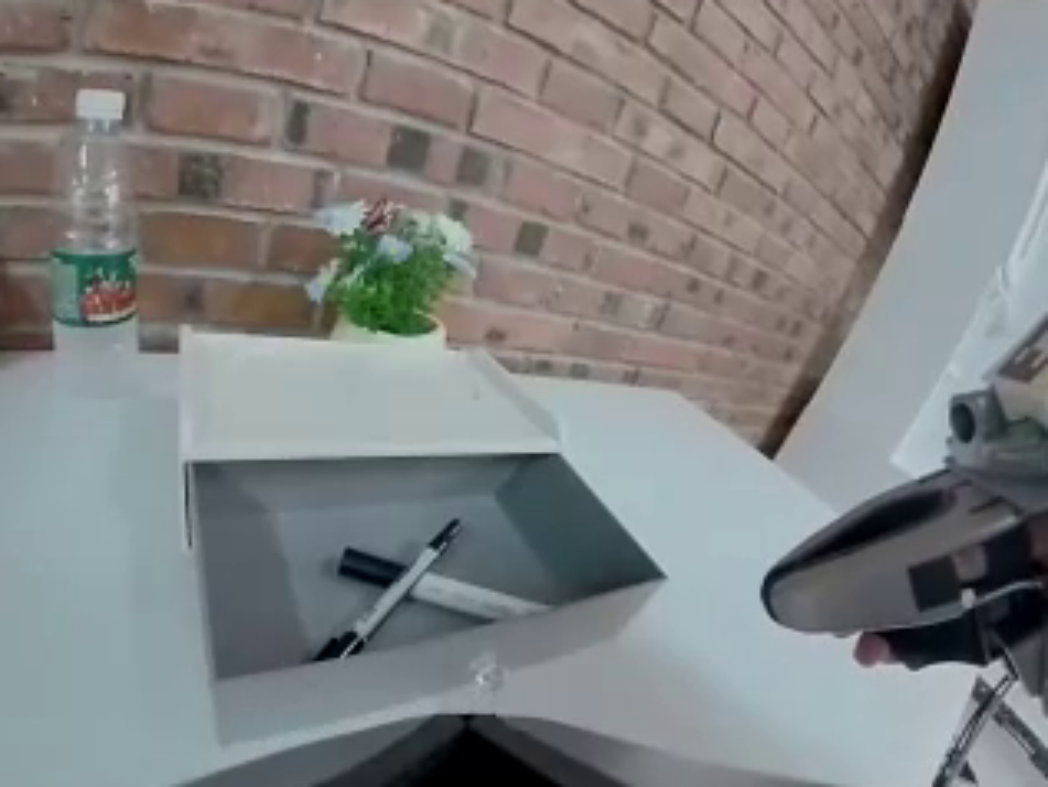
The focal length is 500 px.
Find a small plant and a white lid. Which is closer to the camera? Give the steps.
Small plant: pixel (395, 269), depth ≈ 40.3 cm
White lid: pixel (94, 104), depth ≈ 24.9 cm
Compare the depths: 24.9 < 40.3
Answer: white lid
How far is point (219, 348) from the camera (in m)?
0.312
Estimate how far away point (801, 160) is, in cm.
69.0
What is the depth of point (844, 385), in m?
0.998
